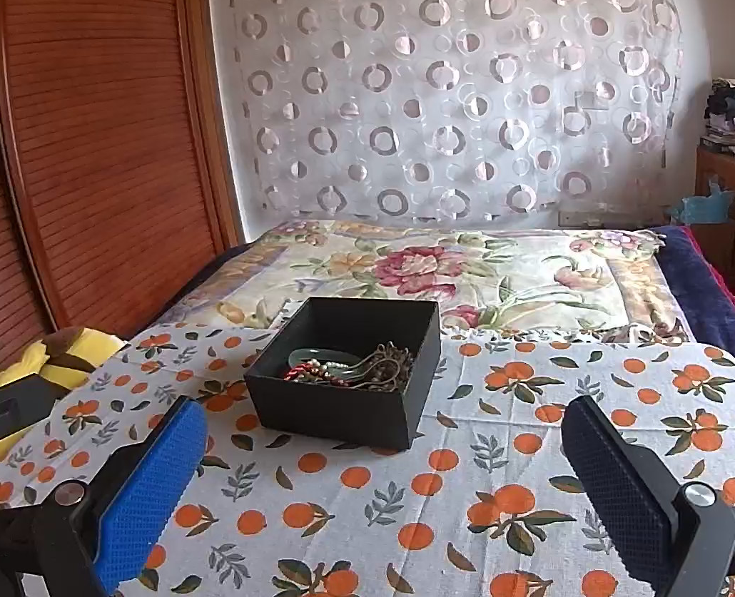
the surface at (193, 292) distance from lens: 1126 millimeters
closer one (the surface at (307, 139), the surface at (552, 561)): the surface at (552, 561)
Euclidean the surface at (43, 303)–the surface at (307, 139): 1680 millimeters
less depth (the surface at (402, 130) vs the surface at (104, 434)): the surface at (104, 434)
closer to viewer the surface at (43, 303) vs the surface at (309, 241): the surface at (43, 303)
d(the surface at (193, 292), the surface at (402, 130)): 1386 millimeters
